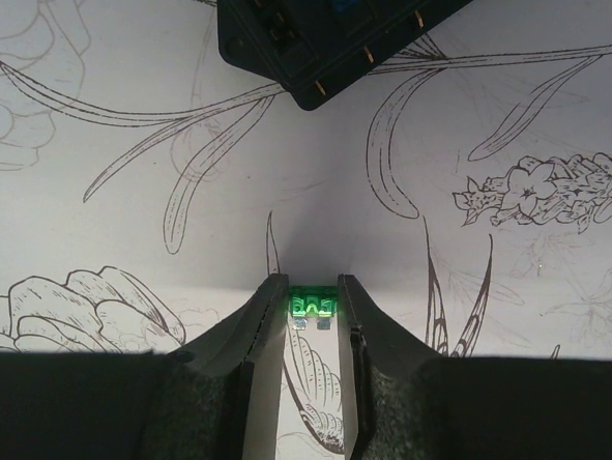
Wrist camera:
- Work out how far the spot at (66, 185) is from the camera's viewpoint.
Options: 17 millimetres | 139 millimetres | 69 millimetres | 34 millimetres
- 139 millimetres
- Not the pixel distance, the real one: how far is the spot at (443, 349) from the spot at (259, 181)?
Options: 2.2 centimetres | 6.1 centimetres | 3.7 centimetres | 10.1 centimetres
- 10.1 centimetres
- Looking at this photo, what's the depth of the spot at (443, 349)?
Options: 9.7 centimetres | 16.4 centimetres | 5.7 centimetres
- 16.4 centimetres
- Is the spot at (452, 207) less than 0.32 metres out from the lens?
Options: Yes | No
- Yes
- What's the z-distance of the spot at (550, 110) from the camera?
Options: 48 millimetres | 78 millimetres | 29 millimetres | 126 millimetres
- 126 millimetres
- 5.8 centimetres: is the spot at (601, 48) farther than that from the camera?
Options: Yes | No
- Yes
